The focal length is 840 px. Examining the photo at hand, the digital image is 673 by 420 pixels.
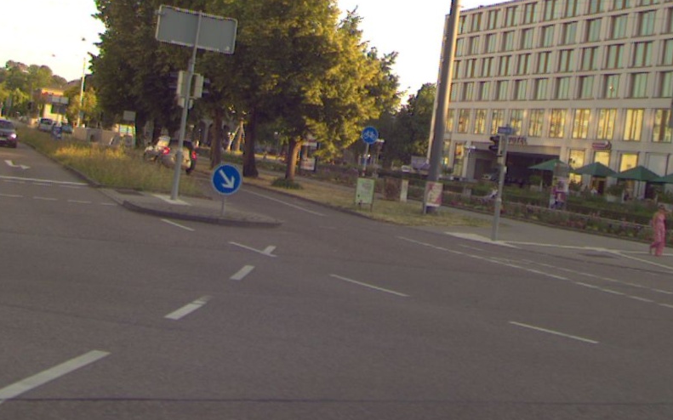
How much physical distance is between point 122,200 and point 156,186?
4238 millimetres

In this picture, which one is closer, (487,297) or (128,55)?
(487,297)

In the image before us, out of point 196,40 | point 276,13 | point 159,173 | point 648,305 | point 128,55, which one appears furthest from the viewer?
point 128,55

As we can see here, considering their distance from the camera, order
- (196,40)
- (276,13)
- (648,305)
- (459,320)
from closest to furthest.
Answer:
1. (459,320)
2. (648,305)
3. (196,40)
4. (276,13)

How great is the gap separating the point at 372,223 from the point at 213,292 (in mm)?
16819

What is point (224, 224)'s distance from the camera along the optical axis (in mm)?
16850

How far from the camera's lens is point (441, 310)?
9.50 m

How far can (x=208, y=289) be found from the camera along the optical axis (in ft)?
29.3

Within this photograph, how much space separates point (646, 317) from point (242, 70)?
98.5 ft

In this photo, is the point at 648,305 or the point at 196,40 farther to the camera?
the point at 196,40

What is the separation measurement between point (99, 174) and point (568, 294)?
16.0 metres

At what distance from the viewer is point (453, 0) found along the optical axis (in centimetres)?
3109

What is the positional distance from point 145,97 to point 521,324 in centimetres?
5585

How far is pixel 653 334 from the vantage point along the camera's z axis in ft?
32.4

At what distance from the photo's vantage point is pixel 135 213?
16.9 meters

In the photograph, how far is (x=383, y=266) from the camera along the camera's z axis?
43.7ft

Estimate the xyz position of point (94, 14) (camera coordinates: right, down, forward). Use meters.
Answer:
(-21.83, -16.96, 74.53)

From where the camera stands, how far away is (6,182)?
21.1 m

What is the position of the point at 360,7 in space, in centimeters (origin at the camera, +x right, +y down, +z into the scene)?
(107, -897, 3807)

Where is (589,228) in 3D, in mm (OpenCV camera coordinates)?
(9968, 667, 33406)

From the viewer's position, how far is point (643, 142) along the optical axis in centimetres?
7969

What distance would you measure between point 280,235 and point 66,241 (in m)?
5.53

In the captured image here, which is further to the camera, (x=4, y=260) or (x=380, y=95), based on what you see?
(x=380, y=95)
